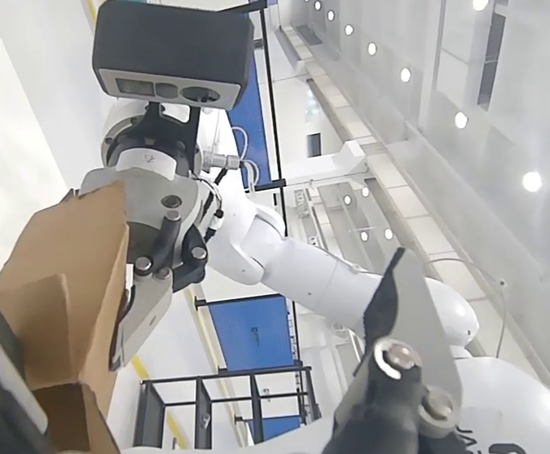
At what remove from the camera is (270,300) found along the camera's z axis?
173.81 inches

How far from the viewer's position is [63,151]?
5.969ft

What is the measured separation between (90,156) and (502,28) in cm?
478.0

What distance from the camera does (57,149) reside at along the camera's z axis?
176.9cm

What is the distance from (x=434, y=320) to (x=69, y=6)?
109.18 inches

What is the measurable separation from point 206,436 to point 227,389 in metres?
1.401

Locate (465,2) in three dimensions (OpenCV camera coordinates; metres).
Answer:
(2.233, -2.642, 5.024)

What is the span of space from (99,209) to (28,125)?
0.489 meters

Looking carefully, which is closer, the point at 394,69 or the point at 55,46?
the point at 55,46

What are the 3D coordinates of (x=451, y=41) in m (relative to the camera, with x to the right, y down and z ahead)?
(2.191, -2.326, 5.345)

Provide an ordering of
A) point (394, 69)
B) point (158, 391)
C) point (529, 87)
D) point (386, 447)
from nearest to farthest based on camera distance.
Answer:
point (386, 447) < point (158, 391) < point (529, 87) < point (394, 69)

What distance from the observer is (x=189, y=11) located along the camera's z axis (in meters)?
0.157

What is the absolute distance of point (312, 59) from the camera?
7.238 meters

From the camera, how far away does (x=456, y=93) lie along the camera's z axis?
545.4 cm

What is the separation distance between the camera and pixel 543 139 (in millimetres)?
4616

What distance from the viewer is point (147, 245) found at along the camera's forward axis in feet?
0.656

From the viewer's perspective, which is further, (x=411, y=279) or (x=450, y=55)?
(x=450, y=55)
